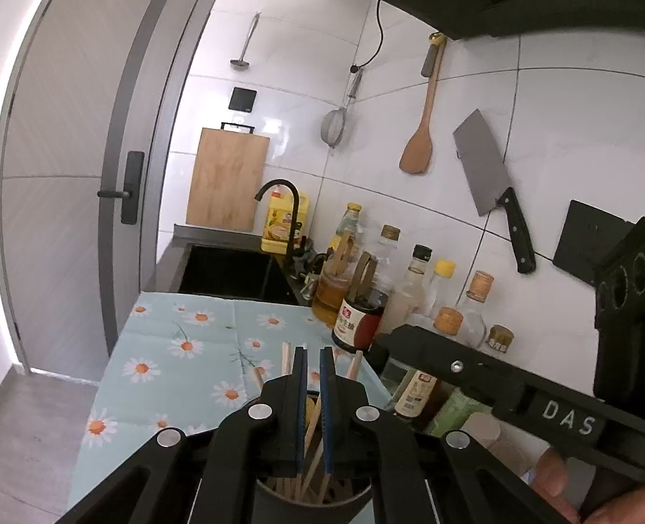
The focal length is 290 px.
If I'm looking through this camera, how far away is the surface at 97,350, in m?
Roughly 1.047 meters.
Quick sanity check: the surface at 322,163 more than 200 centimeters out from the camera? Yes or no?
no
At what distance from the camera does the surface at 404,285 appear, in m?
It's 0.491 meters away.
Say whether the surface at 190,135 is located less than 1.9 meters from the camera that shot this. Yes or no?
yes
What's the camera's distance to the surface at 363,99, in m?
It's about 0.864 meters away.
